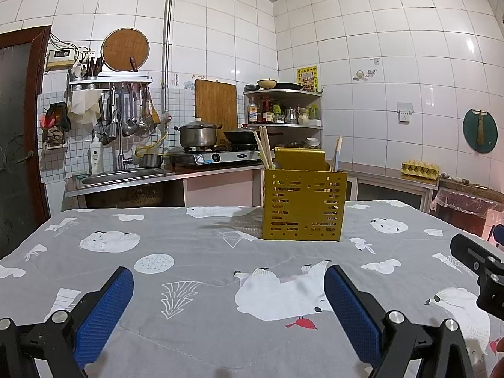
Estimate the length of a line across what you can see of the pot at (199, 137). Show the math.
True size ≈ 24.3 cm
Edge pixels: (179, 136), (217, 134)
Size in pixels = sqrt((217 - 179)^2 + (136 - 134)^2) = 38 px
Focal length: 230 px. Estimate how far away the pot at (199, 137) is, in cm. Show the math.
Depth = focal length * true size / size in pixels = 230 * 24.3 / 38 = 147.1 cm
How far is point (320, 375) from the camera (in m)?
0.142
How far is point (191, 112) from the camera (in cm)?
175.9
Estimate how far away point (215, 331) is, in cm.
20.5
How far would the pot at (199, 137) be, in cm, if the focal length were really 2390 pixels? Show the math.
Depth = focal length * true size / size in pixels = 2390 * 24.3 / 38 = 1528.3 cm
